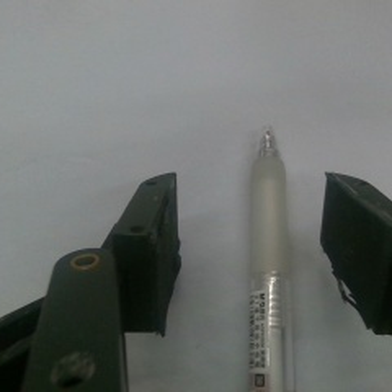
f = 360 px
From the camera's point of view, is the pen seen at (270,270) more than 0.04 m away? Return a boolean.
true
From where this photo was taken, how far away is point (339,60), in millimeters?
about 152 mm
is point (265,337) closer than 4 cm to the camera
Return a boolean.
false
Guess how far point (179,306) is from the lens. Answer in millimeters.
about 107 mm
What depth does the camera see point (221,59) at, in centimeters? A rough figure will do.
about 15 cm
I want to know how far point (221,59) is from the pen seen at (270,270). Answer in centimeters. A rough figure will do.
about 10 cm
